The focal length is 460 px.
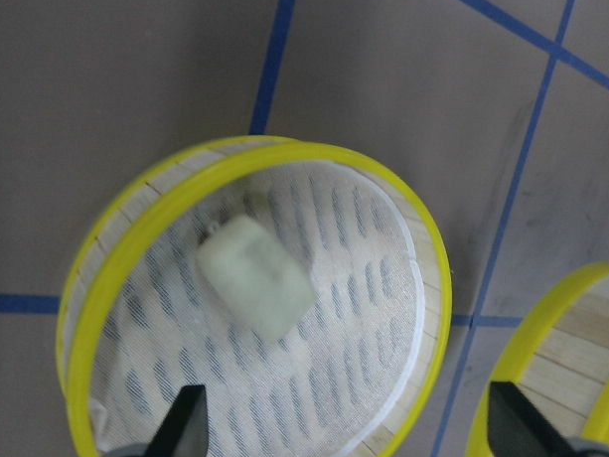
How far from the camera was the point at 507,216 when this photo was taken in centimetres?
39.4

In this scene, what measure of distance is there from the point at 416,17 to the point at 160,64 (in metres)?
0.170

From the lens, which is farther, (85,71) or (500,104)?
(500,104)

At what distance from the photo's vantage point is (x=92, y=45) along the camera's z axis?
0.711ft

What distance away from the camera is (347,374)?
30.0 centimetres

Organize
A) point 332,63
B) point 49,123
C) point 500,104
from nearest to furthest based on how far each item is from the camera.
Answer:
point 49,123 < point 332,63 < point 500,104

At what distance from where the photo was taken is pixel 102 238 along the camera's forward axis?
21.5 centimetres

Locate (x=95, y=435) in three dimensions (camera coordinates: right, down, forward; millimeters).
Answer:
(-99, 98, 219)

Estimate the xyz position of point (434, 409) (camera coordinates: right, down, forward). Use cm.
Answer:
(11.6, 16.2, 41.0)

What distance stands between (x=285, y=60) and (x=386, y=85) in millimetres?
75

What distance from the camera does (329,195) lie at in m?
0.263

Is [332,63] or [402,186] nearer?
[402,186]

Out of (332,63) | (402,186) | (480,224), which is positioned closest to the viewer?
(402,186)

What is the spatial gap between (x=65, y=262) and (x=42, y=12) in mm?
118

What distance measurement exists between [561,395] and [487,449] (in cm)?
5.1

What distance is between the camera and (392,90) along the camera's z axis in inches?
11.99

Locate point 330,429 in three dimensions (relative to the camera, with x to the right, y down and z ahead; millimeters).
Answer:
(17, 132, 301)

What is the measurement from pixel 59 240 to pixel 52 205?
0.060 feet

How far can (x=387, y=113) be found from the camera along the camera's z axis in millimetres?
307

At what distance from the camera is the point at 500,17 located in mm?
334

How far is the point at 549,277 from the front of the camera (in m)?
0.449

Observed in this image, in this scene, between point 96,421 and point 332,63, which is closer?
point 96,421

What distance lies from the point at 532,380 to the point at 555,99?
0.252 metres
